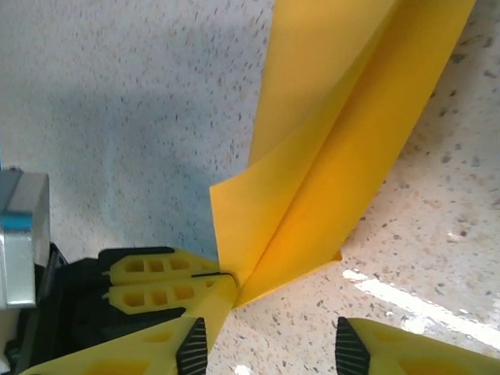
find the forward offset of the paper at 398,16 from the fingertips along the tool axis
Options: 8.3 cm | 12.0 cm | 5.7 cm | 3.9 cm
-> 8.3 cm
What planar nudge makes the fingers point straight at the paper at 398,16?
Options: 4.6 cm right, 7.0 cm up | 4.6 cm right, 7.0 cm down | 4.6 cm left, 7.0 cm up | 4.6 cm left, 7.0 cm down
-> 4.6 cm right, 7.0 cm up
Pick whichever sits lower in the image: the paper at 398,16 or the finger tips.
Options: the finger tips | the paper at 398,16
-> the finger tips
